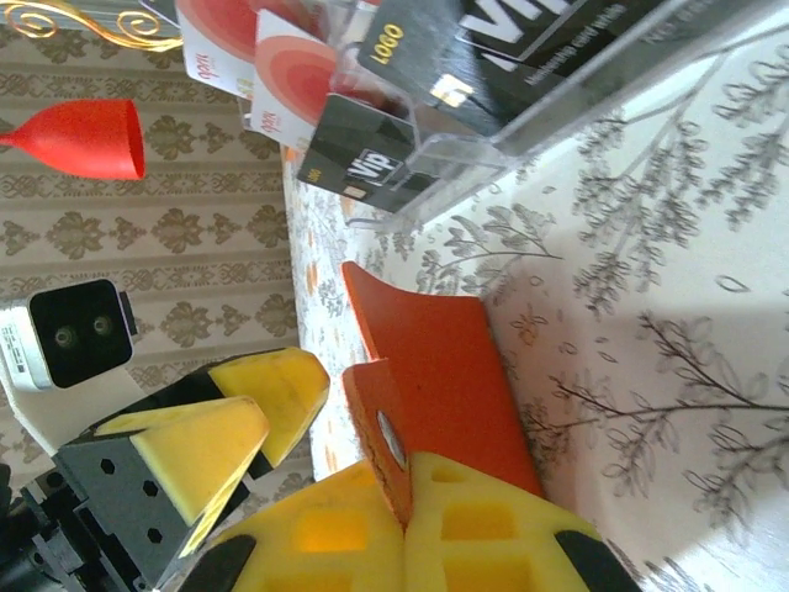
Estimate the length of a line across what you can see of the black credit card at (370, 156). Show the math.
Real size ≈ 5.0 cm
Edges: (313, 135), (436, 180)
Size in the image = √((436 - 313)² + (180 - 135)²) = 131 px
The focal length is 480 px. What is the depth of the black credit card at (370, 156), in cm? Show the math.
Depth = focal length × real size / size in the image = 480 × 5.0 / 131 = 18.3 cm
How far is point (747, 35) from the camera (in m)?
0.08
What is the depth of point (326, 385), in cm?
21.7
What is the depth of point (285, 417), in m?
0.22
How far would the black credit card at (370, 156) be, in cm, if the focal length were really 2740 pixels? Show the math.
Depth = focal length × real size / size in the image = 2740 × 5.0 / 131 = 104.6 cm
